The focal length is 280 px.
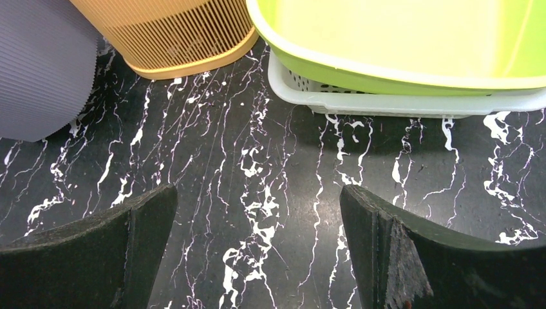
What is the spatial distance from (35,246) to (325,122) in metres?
0.340

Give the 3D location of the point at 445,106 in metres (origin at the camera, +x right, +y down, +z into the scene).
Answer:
(0.152, -0.045, 0.244)

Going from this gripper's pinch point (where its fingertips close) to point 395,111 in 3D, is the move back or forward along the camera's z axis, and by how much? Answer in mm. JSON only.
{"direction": "forward", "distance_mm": 108}

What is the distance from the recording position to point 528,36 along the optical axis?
257mm

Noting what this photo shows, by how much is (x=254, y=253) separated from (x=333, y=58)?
242mm

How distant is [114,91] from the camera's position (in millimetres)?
462

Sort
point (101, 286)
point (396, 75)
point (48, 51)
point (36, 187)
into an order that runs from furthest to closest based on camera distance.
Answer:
1. point (36, 187)
2. point (48, 51)
3. point (396, 75)
4. point (101, 286)

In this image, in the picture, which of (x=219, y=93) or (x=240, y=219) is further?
(x=219, y=93)

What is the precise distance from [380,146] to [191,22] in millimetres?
288

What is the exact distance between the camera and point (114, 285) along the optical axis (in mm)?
89

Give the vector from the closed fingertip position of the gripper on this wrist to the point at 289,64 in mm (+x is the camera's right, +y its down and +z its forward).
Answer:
(22, -98, 93)

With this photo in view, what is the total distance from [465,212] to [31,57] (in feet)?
1.755

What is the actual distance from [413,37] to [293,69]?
156 millimetres

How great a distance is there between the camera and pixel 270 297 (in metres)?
0.322

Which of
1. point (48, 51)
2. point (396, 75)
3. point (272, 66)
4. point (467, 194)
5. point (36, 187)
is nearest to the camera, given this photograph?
point (396, 75)

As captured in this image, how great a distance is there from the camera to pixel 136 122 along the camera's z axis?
0.434 metres

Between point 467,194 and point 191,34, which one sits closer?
point 467,194

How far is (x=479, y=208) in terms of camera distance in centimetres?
30.7

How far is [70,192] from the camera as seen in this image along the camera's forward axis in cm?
41.8

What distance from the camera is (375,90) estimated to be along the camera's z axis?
9.72 inches

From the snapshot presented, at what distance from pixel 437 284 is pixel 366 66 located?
0.178 metres

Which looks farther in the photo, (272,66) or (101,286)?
(272,66)

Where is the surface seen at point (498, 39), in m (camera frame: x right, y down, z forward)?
(0.230, -0.121, 0.282)

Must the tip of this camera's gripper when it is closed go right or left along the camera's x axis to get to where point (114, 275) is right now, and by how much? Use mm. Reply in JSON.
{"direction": "left", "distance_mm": 43}

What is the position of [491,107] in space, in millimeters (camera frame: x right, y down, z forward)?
(187, -43, 237)

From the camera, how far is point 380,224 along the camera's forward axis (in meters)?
0.097

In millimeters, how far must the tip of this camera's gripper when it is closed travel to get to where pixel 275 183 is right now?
213
